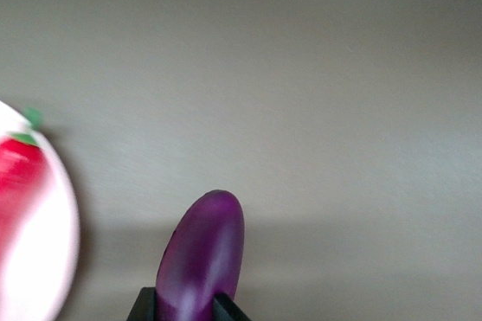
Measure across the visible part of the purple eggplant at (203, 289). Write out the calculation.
Real size ≈ 3.6 cm
Edge pixels: (156, 283), (234, 294)
Size in pixels = √((234 - 156)² + (294 - 283)²) = 79 px
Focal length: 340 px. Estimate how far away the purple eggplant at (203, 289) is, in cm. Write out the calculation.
Distance = focal length × real size / size in pixels = 340 × 3.6 / 79 = 15.5 cm
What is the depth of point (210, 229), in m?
0.151
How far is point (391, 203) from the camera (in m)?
0.262
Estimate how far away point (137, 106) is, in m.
0.246
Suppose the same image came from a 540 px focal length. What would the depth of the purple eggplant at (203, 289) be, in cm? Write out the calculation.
Distance = focal length × real size / size in pixels = 540 × 3.6 / 79 = 24.6 cm
